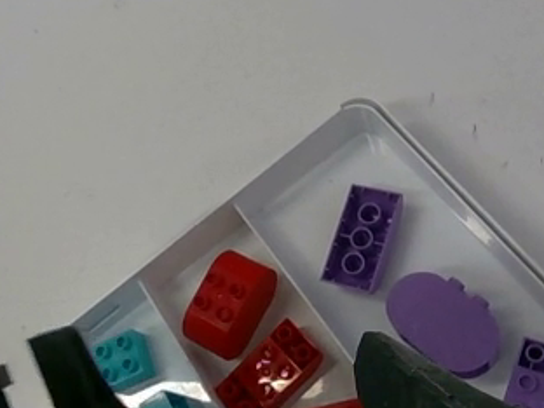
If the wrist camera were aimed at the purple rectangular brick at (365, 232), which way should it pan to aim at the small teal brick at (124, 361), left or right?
Left
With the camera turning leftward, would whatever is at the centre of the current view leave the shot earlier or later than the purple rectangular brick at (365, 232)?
Later
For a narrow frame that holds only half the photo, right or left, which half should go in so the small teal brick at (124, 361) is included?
Left
